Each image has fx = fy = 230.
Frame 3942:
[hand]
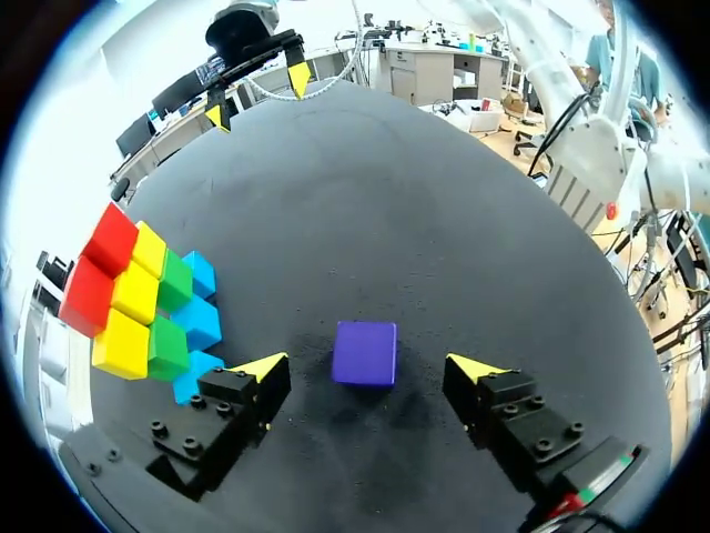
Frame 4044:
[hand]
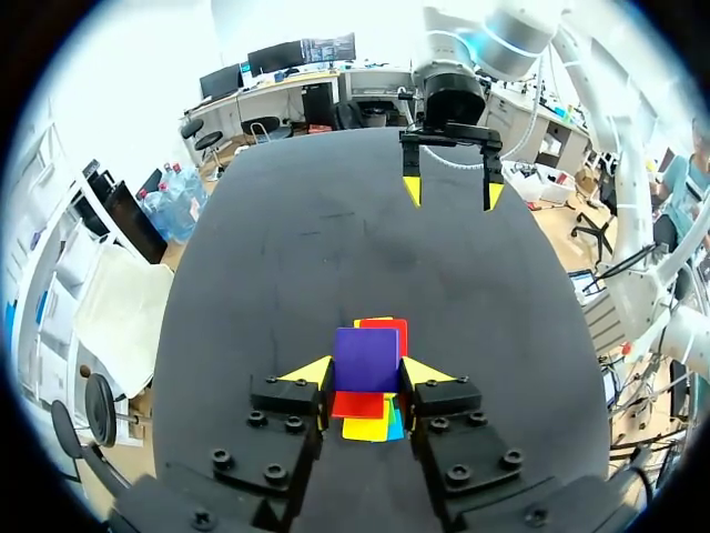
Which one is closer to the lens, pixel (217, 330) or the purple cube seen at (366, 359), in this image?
The purple cube seen at (366, 359).
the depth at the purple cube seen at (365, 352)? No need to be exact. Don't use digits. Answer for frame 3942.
Ten centimetres.
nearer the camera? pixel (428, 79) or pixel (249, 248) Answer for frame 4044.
Pixel (428, 79).
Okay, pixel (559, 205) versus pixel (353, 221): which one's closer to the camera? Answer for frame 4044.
Pixel (353, 221).
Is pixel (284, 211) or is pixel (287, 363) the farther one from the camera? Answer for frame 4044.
Pixel (284, 211).
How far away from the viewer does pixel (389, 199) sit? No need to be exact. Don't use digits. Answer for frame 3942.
Twenty centimetres.
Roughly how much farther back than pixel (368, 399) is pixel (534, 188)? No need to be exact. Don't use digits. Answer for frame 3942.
Seven centimetres.
